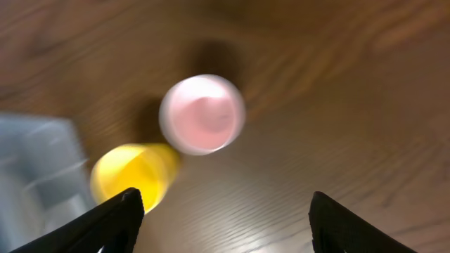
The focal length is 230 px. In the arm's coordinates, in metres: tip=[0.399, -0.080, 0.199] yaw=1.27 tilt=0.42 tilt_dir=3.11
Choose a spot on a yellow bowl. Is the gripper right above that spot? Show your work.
Yellow bowl: pixel (138, 166)
Where the gripper would land: (242, 148)
Gap right in the picture ≈ -0.113 m
Gap up in the picture ≈ -0.014 m
Picture right, in the arm's axes = (cos(yaw), sin(yaw)) = (cos(1.27), sin(1.27)) = (0.296, 0.955)
Picture up, in the arm's axes = (-sin(yaw), cos(yaw)) = (-0.955, 0.296)
Move = gap right × picture right + gap up × picture up = -0.113 × (0.296, 0.955) + (-0.014) × (-0.955, 0.296) = (-0.020, -0.112) m
Target = tip + move = (0.399, -0.080) + (-0.020, -0.112) = (0.379, -0.192) m
Length of the move = √((-0.020)² + (-0.112)²) = 0.114 m
Lined up (within 0.02 m)? 0.114 ≥ 0.02, so no
